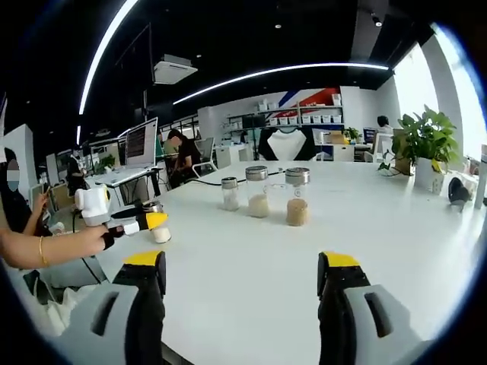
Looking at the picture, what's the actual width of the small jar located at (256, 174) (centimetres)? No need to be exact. About 5cm.
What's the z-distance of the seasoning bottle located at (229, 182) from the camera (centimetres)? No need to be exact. About 43cm.
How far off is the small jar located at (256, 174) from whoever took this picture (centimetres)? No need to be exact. About 37cm.
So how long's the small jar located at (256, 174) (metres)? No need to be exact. About 0.13m.
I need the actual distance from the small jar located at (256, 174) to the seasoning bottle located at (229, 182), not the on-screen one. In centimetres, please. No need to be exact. About 9cm.
